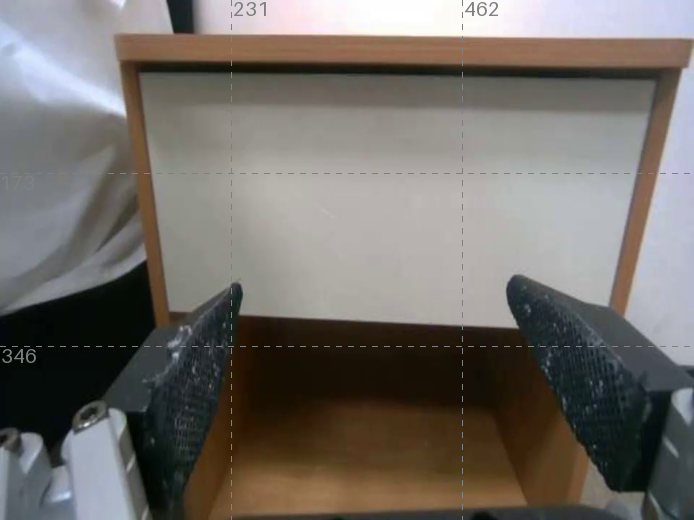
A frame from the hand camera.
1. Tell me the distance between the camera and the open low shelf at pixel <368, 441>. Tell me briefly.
Depth: 49.9 cm.
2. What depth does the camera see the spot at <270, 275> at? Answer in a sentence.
The camera is 29.3 cm from the spot at <270, 275>.
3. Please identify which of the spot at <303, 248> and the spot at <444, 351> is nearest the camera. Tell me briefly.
The spot at <303, 248>, I think.
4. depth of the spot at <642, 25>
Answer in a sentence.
I'd say 51.3 cm.
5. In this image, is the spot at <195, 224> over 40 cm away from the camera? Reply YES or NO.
NO
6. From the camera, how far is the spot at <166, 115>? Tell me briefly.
Roughly 26.2 cm from the viewpoint.
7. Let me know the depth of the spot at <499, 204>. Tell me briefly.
About 26.7 cm from the camera.
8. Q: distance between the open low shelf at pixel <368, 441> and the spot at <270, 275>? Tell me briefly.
About 29.0 cm, straight-line.
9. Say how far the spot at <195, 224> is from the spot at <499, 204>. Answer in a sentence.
It comes to 24.0 cm.
